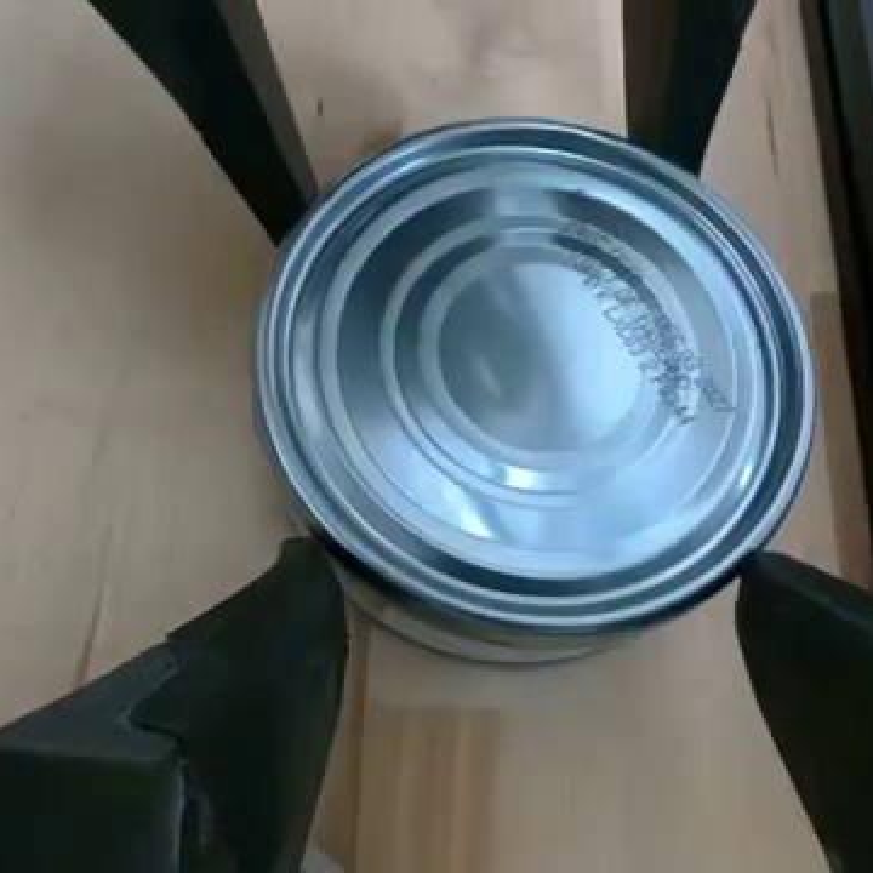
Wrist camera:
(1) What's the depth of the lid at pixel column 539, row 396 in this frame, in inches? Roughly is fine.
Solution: I'd say 4 in.
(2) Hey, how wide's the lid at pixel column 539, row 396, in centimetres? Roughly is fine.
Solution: Something like 8 cm.
